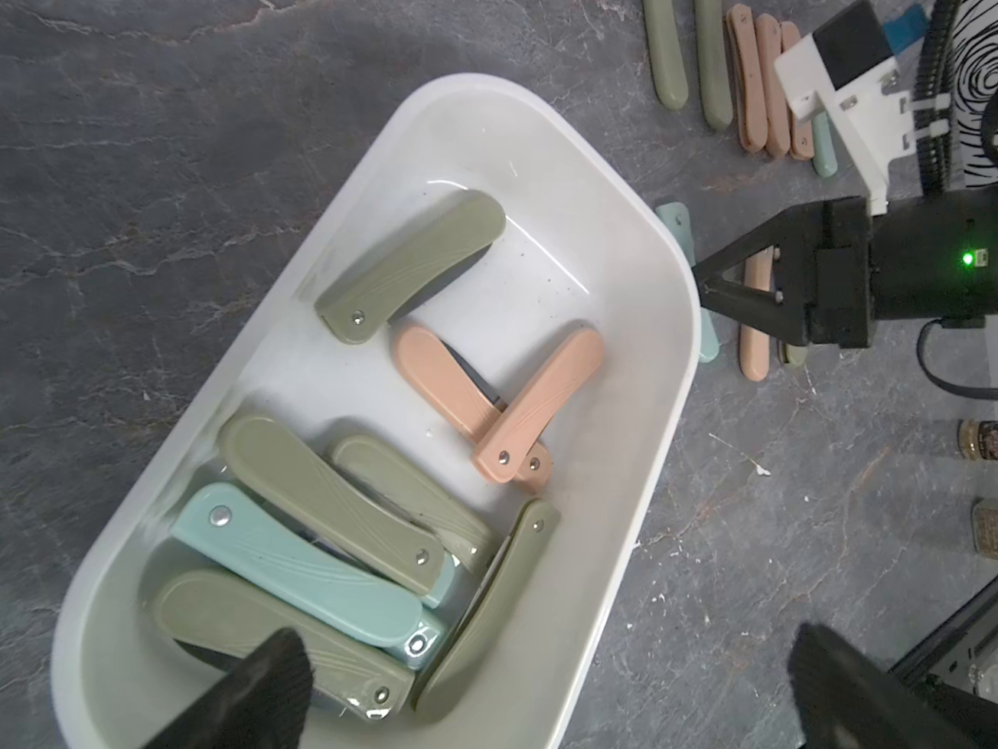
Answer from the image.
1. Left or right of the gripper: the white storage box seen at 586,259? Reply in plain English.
The white storage box seen at 586,259 is positioned to the gripper's right.
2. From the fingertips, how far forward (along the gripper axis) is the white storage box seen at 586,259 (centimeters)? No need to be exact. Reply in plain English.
To be level with the white storage box seen at 586,259, the gripper must still advance 21 centimetres.
